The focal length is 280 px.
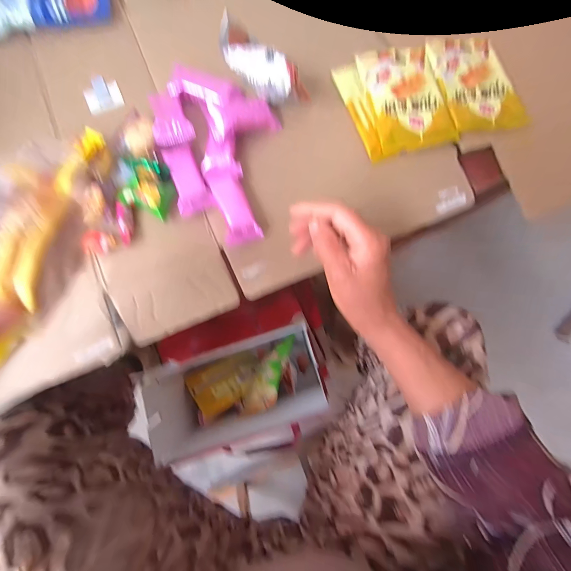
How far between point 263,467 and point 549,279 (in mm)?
1045

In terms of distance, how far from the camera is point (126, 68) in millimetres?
389

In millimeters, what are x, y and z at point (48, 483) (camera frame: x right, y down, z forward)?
(-238, 198, 280)

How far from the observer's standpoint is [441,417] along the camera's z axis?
24.1 centimetres

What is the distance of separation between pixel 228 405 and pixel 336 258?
0.409 metres

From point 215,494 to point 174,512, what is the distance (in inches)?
14.30

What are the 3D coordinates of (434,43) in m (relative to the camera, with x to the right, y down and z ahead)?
(0.210, -0.340, 0.392)

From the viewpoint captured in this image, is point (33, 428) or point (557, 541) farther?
point (33, 428)

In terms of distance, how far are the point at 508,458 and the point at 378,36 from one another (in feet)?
1.717

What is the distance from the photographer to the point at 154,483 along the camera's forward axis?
1.211 feet

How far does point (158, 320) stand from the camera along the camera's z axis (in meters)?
0.338

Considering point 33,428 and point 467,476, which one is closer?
point 467,476

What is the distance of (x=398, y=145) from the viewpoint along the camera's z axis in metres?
0.351

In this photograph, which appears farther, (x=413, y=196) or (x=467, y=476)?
(x=413, y=196)

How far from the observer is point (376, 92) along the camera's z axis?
36.9 cm

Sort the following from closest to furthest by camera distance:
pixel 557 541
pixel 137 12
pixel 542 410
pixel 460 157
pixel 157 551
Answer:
pixel 557 541 < pixel 157 551 < pixel 460 157 < pixel 137 12 < pixel 542 410

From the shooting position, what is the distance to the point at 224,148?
1.097 feet

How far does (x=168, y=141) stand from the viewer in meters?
0.329

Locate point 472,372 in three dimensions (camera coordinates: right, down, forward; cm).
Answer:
(19.2, 8.9, 28.6)

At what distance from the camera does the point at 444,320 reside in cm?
30.0

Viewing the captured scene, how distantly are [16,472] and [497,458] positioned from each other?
44.0cm

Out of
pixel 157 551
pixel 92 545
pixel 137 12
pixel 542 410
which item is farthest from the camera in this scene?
pixel 542 410

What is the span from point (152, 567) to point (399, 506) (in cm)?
27.8
